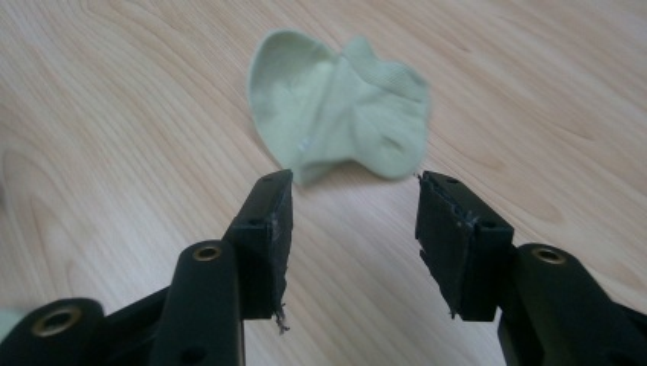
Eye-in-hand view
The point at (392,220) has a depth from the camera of 189 millimetres.
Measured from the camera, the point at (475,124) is 217 millimetres away.
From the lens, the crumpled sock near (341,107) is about 201 millimetres away.
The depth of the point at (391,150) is 206 millimetres.
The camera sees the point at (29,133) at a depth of 206 millimetres.
